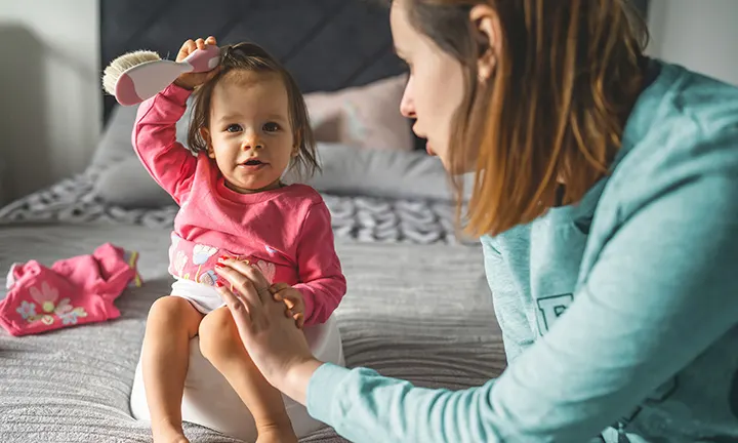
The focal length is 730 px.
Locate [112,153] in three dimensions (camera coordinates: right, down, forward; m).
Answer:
(-0.90, -0.24, 2.57)

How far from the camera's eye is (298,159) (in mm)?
1251

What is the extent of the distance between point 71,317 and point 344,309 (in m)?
0.54

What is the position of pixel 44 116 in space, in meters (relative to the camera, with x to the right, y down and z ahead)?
(-1.34, -0.43, 3.02)

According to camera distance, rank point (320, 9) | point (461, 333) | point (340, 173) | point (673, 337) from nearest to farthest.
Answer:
point (673, 337)
point (461, 333)
point (340, 173)
point (320, 9)

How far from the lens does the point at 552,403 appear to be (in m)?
0.62

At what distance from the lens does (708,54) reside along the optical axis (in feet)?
8.05

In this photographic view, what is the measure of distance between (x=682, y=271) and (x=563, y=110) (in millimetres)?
170

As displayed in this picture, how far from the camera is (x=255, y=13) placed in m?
2.88

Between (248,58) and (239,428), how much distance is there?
0.55 meters

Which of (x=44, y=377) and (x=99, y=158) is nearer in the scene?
(x=44, y=377)

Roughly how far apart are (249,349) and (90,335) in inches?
28.4

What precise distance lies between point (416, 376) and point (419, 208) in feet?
3.58

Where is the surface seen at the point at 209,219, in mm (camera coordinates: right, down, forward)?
(-247, -2, 1134)

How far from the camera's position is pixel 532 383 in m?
0.63

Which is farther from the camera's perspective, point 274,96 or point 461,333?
point 461,333

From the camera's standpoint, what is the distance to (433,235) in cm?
208

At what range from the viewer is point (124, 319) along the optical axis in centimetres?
148

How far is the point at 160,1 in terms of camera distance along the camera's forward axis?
2852 millimetres

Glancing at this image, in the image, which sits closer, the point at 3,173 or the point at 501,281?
the point at 501,281

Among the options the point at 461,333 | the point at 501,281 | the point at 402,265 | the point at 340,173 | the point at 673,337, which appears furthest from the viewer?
the point at 340,173

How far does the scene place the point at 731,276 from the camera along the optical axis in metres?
0.59

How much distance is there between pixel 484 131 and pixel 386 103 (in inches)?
78.2
